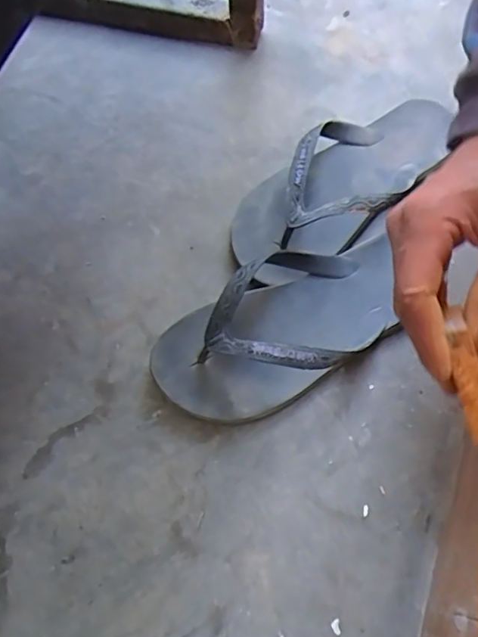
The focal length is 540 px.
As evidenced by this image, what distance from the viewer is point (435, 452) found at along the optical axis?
40.9 centimetres

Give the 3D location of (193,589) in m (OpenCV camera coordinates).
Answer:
(-0.032, 0.193, 0.380)

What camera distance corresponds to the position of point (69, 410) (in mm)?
438

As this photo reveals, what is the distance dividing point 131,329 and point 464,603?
31.4cm

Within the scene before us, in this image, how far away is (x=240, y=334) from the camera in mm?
439

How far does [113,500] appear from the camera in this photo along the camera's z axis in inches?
16.07

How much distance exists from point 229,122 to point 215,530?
1.282 ft

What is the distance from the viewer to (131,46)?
60.8 centimetres

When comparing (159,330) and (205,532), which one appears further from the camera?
(159,330)

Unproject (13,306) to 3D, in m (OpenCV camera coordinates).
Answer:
(-0.203, -0.010, 0.483)

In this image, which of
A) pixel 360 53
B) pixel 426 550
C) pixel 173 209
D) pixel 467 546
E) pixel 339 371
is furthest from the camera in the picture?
pixel 360 53

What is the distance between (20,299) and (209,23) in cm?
35.6

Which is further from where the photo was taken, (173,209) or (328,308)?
(173,209)

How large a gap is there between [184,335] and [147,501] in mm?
132

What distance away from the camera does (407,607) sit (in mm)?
368

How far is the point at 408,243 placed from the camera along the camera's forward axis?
0.276m

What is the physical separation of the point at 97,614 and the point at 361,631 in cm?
18.5

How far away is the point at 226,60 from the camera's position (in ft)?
1.944

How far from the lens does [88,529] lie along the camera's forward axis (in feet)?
1.312

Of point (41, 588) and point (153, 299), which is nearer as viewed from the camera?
point (41, 588)

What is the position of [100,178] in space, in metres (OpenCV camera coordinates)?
(-0.138, -0.139, 0.537)

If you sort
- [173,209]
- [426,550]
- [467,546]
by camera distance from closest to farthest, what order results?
[467,546] → [426,550] → [173,209]

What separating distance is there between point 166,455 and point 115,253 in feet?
0.630
